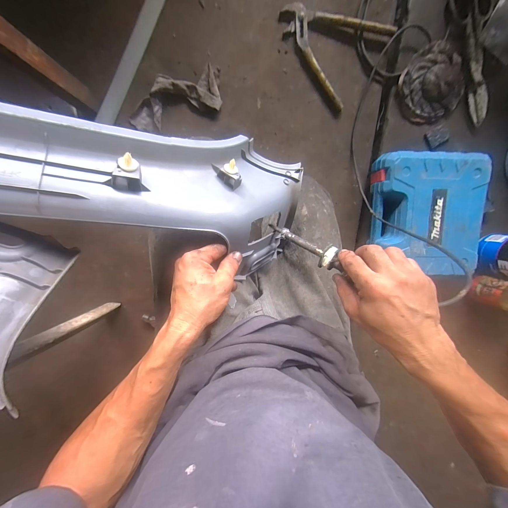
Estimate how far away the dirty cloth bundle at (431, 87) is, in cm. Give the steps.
Opposite edges: (433, 41), (433, 124)
Physical size parallel to the image plane ≈ 19.4 cm
Size in pixels = 124 - 41 = 83 px
Focal length ≈ 240 px
Depth = focal length × physical size / size in pixels = 240 × 19.4 / 83 = 56.1 cm
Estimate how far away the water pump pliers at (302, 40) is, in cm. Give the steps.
Opposite edges: (288, 4), (340, 112)
Physical size parallel to the image plane ≈ 27.5 cm
Size in pixels = √((340 - 288)² + (112 - 4)²) = 120 px
Depth = focal length × physical size / size in pixels = 240 × 27.5 / 120 = 55.0 cm
